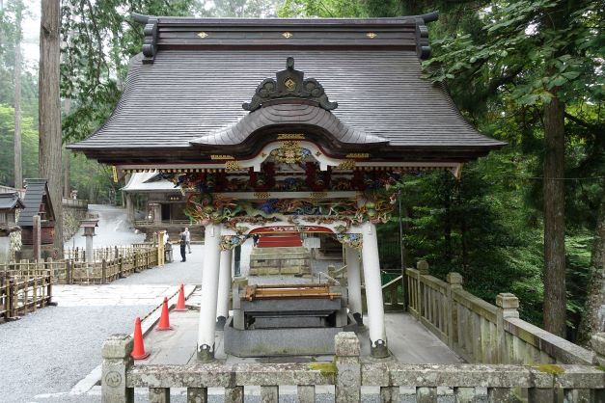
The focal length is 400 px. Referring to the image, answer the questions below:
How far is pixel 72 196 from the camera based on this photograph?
40.6m

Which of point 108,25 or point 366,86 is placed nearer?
point 366,86

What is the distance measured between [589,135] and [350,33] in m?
5.15

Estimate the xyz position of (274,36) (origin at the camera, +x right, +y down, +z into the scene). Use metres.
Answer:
(-0.56, -3.30, 8.02)

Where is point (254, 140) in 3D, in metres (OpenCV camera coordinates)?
(-0.61, -0.77, 5.04)

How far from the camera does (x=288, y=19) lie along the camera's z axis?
8008 mm

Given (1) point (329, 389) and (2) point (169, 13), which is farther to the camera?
(2) point (169, 13)

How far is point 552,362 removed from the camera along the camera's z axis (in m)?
3.94

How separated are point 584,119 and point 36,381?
36.9 feet

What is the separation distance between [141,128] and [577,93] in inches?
241

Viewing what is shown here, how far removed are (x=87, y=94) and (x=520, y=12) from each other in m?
16.4

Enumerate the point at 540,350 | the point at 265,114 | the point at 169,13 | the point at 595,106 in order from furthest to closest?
1. the point at 169,13
2. the point at 595,106
3. the point at 265,114
4. the point at 540,350

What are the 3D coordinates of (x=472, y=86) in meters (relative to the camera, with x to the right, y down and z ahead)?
(3.79, -2.58, 8.97)

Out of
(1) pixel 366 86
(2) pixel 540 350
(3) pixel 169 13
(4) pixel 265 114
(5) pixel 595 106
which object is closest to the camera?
(2) pixel 540 350

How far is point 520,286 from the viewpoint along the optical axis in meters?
10.9

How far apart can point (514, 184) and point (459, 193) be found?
1.32 meters

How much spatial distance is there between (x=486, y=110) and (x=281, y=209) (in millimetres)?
5733

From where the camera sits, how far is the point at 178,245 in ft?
104

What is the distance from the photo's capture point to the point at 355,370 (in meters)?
3.47

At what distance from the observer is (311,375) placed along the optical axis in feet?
11.4

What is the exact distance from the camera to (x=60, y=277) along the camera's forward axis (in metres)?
15.2

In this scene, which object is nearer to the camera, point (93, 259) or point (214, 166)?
point (214, 166)

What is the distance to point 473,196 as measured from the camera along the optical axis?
10.3 meters
